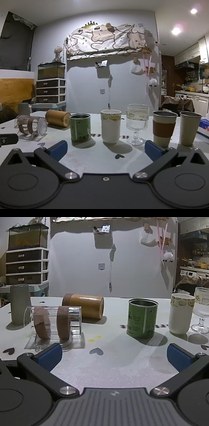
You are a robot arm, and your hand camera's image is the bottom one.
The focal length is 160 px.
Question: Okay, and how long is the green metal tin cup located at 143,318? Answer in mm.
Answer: 104mm.

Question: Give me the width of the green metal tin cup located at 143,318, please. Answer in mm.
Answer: 70mm.

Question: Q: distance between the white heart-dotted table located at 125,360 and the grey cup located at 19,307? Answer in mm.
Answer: 333mm.

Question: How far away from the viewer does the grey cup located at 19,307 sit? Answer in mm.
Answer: 405mm.

